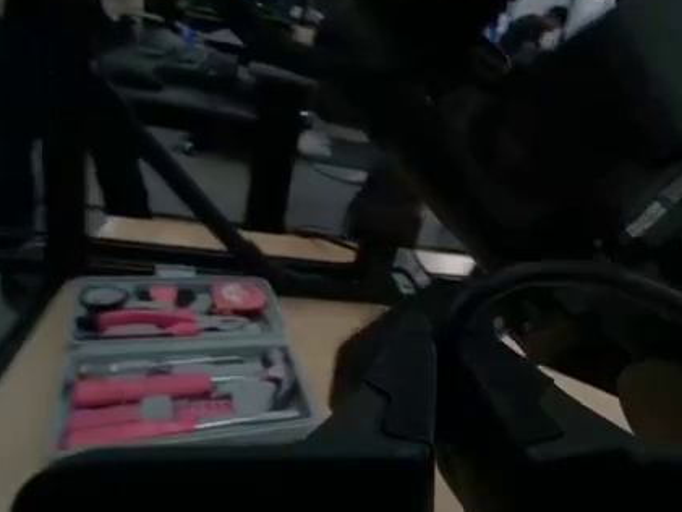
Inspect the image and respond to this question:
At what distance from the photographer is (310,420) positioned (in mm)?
448

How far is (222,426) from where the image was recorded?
1.418 feet

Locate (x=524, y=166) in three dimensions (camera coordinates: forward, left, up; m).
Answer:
(0.149, -0.054, 0.026)

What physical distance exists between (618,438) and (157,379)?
0.462m

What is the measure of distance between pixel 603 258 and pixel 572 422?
4.57 inches

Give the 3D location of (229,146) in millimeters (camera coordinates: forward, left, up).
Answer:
(1011, 208, 207)

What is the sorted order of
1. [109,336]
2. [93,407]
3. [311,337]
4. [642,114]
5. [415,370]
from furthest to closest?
1. [311,337]
2. [109,336]
3. [93,407]
4. [642,114]
5. [415,370]

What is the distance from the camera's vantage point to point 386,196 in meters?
0.625

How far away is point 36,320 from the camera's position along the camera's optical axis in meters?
0.548

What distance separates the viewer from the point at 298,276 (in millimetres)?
674

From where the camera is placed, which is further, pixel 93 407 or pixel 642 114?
pixel 93 407

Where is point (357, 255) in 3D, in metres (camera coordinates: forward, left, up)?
(0.702, -0.023, 0.001)

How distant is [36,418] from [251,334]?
19.3cm

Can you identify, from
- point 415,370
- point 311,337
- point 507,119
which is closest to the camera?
point 415,370

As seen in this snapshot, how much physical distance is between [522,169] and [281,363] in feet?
1.326

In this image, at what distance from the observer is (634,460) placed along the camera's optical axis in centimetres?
3.6

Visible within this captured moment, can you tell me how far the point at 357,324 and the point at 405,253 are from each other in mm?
150

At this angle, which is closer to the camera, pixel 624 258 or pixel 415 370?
pixel 415 370

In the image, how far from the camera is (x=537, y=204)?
15.1 centimetres

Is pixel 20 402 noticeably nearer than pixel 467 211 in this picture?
No

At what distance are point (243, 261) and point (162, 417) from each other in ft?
0.830

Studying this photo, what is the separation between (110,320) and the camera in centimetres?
53.4

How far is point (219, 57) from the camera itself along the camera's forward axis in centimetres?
114.3
